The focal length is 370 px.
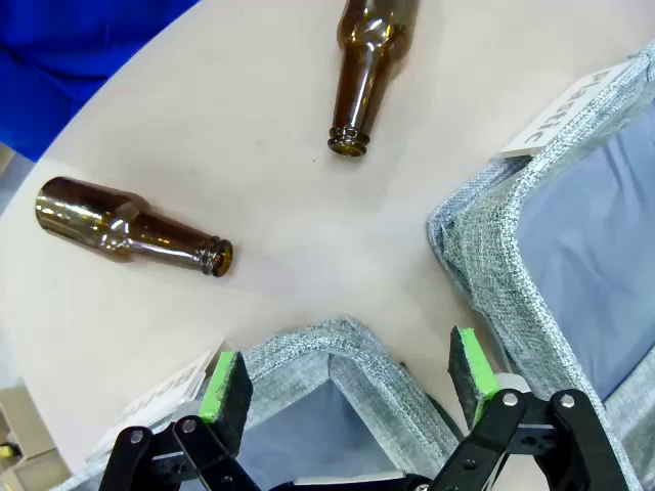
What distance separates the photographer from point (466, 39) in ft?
0.841

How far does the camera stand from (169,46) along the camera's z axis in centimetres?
30.3

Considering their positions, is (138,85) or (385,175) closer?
(385,175)

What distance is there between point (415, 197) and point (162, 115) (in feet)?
0.753

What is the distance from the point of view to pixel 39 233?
0.309 meters

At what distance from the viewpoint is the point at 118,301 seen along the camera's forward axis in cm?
28.3

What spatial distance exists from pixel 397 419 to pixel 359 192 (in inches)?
6.23

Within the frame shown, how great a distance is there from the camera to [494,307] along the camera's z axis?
0.156 metres

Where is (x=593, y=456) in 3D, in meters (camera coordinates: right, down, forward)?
(0.063, 0.049, 0.062)

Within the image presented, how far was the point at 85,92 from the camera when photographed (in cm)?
32.9

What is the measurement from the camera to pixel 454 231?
8.70 inches

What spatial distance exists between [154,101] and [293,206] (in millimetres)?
175

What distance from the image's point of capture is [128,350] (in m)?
0.277

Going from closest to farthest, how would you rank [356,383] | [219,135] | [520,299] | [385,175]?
[520,299], [356,383], [385,175], [219,135]

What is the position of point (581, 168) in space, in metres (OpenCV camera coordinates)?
(0.187, -0.061, 0.224)

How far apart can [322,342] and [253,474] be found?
0.154 m

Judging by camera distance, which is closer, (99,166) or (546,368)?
(546,368)
